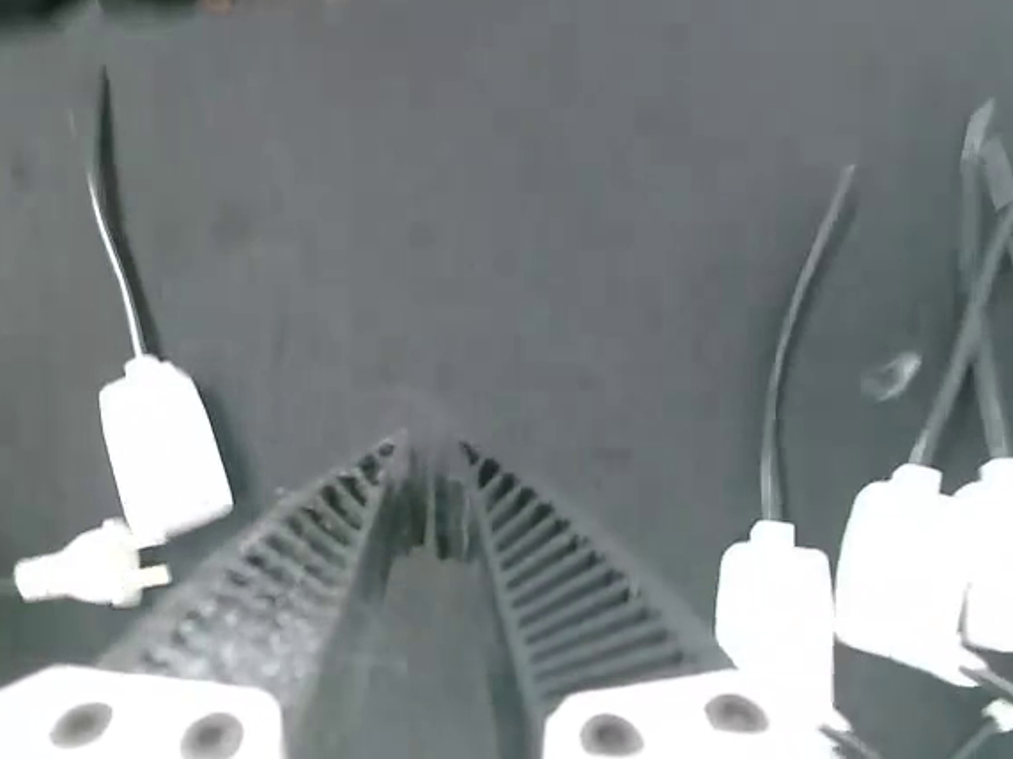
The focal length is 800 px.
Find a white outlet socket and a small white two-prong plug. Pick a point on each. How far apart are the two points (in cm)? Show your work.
White outlet socket: pixel (162, 450), depth ≈ 28.3 cm
Small white two-prong plug: pixel (91, 575), depth ≈ 27.7 cm
Difference in the image plane ≈ 4.7 cm
Depth difference = 28.3 - 27.7 = 0.6 cm
Straight-line distance = sqrt(difference in the image plane^2 + depth difference^2) = sqrt(4.7^2 + 0.6^2) = 4.7 cm
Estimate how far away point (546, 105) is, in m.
0.307
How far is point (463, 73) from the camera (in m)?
0.313
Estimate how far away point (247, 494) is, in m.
0.281
